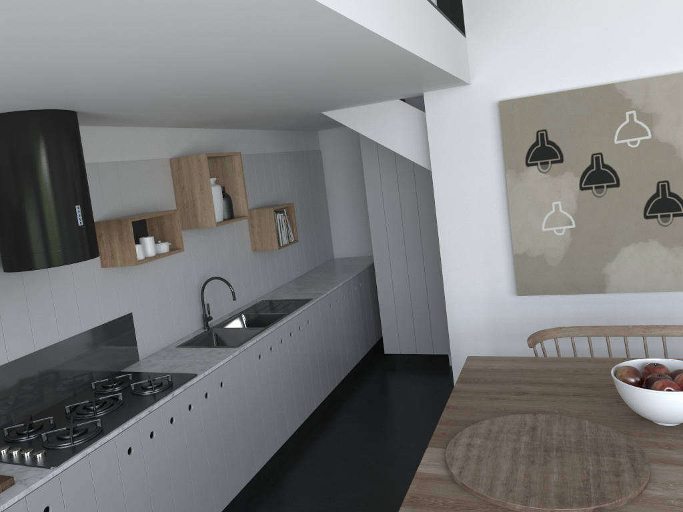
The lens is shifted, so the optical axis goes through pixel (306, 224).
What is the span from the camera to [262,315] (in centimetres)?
433

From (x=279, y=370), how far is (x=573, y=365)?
1.92 meters

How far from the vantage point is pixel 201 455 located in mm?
3065

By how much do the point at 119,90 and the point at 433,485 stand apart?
1800 millimetres

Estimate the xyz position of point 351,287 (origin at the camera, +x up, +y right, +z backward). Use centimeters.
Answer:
(-56, 40, -530)

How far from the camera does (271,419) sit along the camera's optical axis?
3776 mm

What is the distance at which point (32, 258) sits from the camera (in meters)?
2.53

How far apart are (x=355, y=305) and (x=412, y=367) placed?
0.77m

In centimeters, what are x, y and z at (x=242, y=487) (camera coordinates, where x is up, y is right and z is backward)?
(-152, -37, -340)

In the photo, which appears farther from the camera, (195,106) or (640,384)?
(195,106)

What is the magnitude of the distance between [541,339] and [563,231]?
905 mm

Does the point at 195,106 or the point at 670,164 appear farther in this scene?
the point at 670,164

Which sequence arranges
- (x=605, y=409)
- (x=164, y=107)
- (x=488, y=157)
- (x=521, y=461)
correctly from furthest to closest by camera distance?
1. (x=488, y=157)
2. (x=164, y=107)
3. (x=605, y=409)
4. (x=521, y=461)

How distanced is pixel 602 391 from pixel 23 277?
2.61 meters

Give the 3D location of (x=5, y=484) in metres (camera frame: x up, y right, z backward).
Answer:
(-0.94, -1.08, -2.12)

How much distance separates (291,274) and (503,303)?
7.21 ft

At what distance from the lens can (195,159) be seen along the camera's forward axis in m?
3.86

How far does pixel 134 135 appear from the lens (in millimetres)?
3652

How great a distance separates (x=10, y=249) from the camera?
2.54 m

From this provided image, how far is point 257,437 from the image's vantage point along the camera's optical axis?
142 inches

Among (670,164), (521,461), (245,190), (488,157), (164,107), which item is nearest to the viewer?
(521,461)

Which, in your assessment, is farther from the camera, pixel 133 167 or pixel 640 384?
pixel 133 167

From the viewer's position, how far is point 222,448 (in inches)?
128
